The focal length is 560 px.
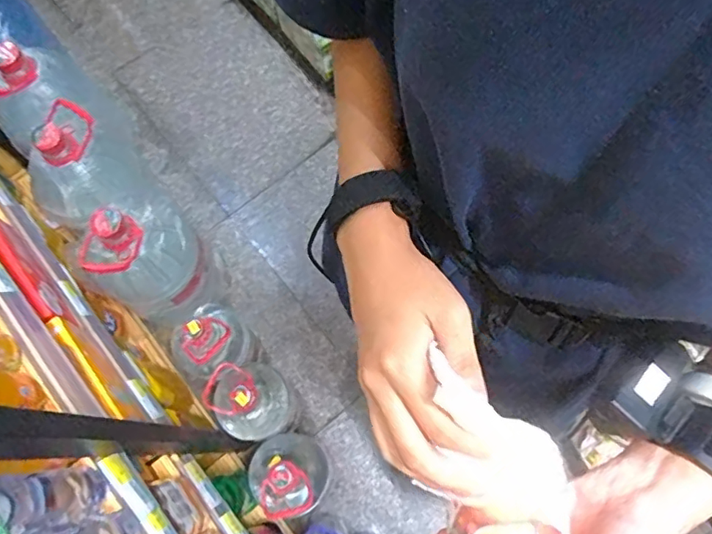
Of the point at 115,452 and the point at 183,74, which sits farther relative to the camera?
the point at 183,74

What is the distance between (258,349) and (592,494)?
1.072 meters

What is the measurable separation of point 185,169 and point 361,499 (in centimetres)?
95.0

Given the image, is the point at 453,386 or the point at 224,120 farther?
the point at 224,120

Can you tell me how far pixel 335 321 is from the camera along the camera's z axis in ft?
4.587

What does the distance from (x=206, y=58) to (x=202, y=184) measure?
1.282 ft

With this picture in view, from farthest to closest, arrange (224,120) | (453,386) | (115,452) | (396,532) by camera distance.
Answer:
(224,120), (396,532), (115,452), (453,386)

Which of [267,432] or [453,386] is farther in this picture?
[267,432]

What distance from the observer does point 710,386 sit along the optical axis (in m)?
0.342

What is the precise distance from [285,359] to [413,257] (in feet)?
3.485

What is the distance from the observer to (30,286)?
32.71 inches

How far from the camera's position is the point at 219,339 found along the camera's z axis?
108.2cm

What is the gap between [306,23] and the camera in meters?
0.367

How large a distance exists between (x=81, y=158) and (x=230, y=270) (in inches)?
17.07

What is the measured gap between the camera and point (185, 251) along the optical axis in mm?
1179

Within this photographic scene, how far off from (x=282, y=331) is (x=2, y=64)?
816 mm

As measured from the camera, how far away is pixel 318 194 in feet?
4.911

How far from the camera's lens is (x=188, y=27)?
1.655m

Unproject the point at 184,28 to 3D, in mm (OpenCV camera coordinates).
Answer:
(-505, -701, 1662)

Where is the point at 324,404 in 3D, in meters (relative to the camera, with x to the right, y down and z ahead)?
(-0.073, 0.321, 1.316)

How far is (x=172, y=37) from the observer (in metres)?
1.664

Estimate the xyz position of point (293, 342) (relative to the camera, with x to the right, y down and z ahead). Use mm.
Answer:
(-151, 183, 1372)

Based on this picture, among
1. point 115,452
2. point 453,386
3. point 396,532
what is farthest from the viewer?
point 396,532
